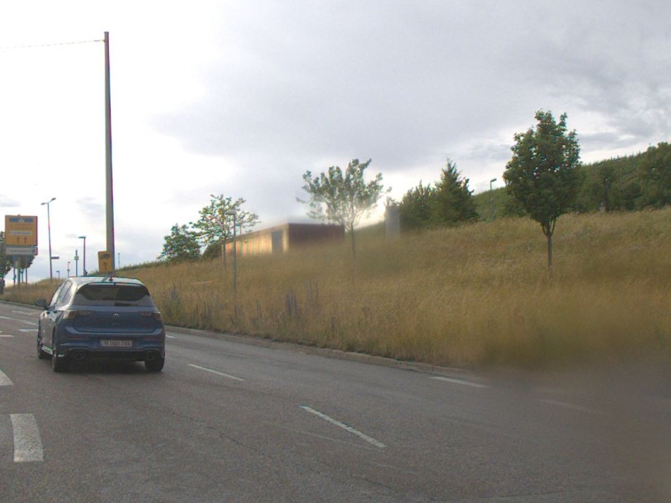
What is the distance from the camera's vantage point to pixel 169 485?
7.14m

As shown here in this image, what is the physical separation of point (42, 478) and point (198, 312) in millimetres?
22667

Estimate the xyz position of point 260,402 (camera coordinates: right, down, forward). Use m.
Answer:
(-0.89, 1.70, 11.83)

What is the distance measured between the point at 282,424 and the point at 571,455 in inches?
114

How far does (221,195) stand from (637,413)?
44.1 meters

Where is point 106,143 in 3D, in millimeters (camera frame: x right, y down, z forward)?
(-10284, -4604, 44422)

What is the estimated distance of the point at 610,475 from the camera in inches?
306

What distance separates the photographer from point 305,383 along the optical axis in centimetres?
1424

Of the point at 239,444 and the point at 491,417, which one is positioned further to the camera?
the point at 491,417

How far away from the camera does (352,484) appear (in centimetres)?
726

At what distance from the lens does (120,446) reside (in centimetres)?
873

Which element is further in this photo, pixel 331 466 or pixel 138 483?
pixel 331 466

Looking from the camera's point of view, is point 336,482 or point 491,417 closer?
point 336,482

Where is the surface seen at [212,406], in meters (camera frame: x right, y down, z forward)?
(-1.41, 1.69, 11.40)

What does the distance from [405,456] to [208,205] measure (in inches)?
1888

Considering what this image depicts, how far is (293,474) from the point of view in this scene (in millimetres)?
7646

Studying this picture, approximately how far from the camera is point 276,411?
1120 cm

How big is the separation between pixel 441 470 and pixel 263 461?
1.45 meters

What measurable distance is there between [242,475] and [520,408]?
18.2 ft

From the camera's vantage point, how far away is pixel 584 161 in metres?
34.2

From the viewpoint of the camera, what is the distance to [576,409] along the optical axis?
12.6m

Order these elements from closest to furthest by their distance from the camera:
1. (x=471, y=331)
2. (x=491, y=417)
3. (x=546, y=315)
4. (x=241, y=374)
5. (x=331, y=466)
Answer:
1. (x=331, y=466)
2. (x=491, y=417)
3. (x=241, y=374)
4. (x=471, y=331)
5. (x=546, y=315)

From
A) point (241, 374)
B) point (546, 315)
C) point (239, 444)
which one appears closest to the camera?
point (239, 444)
